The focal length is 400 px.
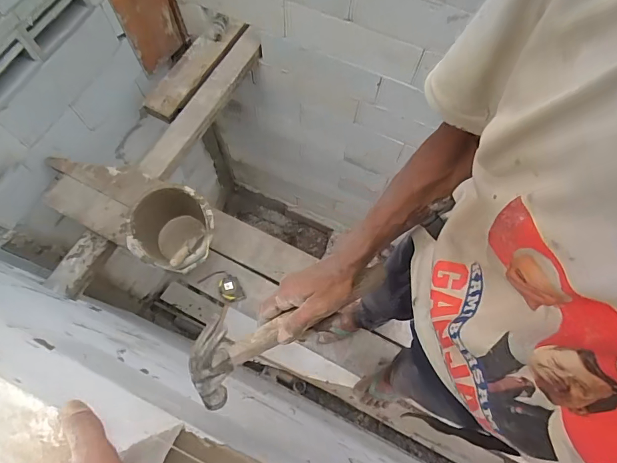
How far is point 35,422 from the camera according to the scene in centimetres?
35.4

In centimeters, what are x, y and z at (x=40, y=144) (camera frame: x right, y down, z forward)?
(-119.3, -38.7, 176.5)

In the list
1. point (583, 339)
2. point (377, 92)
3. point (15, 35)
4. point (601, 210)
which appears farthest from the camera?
point (377, 92)

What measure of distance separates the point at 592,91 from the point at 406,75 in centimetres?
158.7

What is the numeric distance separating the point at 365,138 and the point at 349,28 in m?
0.767

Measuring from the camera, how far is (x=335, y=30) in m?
1.609

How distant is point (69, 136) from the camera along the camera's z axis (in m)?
1.895

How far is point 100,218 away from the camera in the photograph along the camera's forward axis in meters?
1.623

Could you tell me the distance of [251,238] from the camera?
5.107 feet

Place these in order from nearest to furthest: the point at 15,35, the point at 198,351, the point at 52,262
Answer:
the point at 198,351 → the point at 15,35 → the point at 52,262

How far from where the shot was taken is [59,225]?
6.743ft

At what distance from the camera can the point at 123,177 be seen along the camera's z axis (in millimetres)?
1665

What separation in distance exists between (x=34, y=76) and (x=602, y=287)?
6.509 ft

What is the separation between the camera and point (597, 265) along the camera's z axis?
228 millimetres

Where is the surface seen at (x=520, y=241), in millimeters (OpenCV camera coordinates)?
(153, 7, 286)

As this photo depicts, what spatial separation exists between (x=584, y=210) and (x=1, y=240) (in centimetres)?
215.0

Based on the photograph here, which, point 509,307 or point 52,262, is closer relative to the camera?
point 509,307

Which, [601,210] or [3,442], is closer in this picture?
[601,210]

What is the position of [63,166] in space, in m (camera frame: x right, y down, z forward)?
(-1.086, -0.287, 1.756)

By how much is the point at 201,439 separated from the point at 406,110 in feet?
5.302

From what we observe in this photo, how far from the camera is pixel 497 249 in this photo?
12.61 inches

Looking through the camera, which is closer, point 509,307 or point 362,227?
point 509,307

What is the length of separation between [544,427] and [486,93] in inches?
10.91
